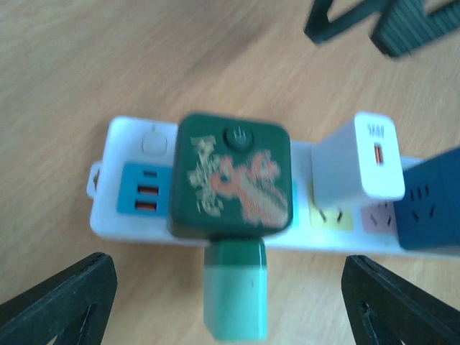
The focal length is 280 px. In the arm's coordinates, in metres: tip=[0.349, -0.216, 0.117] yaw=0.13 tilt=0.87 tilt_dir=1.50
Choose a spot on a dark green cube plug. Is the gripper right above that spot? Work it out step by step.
Dark green cube plug: at (232, 190)
Spot straight below the gripper: (209, 274)
Offset right in the image ≈ 0.004 m
Offset up in the image ≈ 0.034 m
Image right, in the arm's axes = (cos(yaw), sin(yaw)) = (cos(0.13), sin(0.13)) = (0.992, 0.130)
Image up, in the arm's axes = (-sin(yaw), cos(yaw)) = (-0.130, 0.992)
Move = offset right × image right + offset up × image up = 0.004 × (0.992, 0.130) + 0.034 × (-0.130, 0.992) = (0.000, 0.034) m
Target = tip + move = (0.349, -0.216) + (0.000, 0.034) = (0.349, -0.182) m
Distance to move = √(0.000² + 0.034²) = 0.034 m
Lined up (within 0.02 m)? 0.034 ≥ 0.02, so no
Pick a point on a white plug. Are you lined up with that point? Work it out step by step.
White plug: at (356, 168)
Spot straight below the gripper: (209, 274)
Offset right in the image ≈ 0.078 m
Offset up in the image ≈ 0.055 m
Image right, in the arm's axes = (cos(yaw), sin(yaw)) = (cos(0.13), sin(0.13)) = (0.992, 0.130)
Image up, in the arm's axes = (-sin(yaw), cos(yaw)) = (-0.130, 0.992)
Move = offset right × image right + offset up × image up = 0.078 × (0.992, 0.130) + 0.055 × (-0.130, 0.992) = (0.070, 0.065) m
Target = tip + move = (0.349, -0.216) + (0.070, 0.065) = (0.419, -0.151) m
Distance to move = √(0.070² + 0.065²) = 0.096 m
Lined up (within 0.02 m)? 0.096 ≥ 0.02, so no
